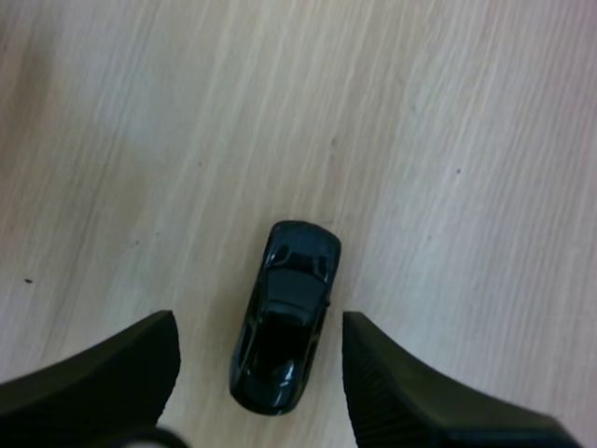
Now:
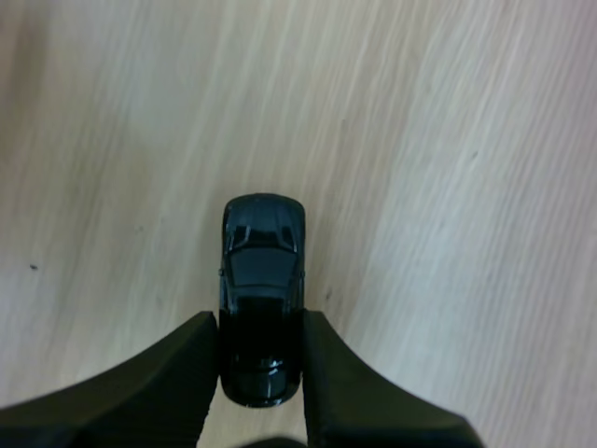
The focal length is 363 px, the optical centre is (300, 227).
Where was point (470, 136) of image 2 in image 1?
[454, 153]
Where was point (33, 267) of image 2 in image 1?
[27, 280]
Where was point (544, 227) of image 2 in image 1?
[526, 239]
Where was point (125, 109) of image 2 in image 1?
[124, 127]
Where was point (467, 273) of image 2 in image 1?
[455, 284]
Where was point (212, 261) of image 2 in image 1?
[206, 274]
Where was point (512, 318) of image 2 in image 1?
[499, 328]
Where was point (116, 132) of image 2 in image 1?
[114, 148]
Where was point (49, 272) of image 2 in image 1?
[44, 285]
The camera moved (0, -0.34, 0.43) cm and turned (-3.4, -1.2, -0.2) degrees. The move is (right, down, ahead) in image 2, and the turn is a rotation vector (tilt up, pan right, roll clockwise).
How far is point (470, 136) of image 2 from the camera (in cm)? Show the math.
Same point in image 1: (454, 153)
Lens distortion: small
Corrected for the turn = (454, 153) rotated by (3.4, 1.2, 0.2) degrees = (466, 130)
Disparity in y = 130 − 136 = -6 px, too small to triangulate
Depth ≈ 14.0 cm
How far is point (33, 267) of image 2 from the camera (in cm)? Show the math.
Same point in image 1: (27, 280)
Lens distortion: small
Corrected for the turn = (27, 280) rotated by (3.4, 1.2, 0.2) degrees = (40, 257)
Disparity in y = 257 − 267 = -10 px
Pixels from centre = 257 − 227 = 30 px
Depth = (focal length × move down − pixels from centre × move ahead) / disparity = (363 × (-0.34) − 30 × 0.43) / (-10) = (-123.42 − 12.9) / (-10) = -136.32 / (-10) = 13.6 cm
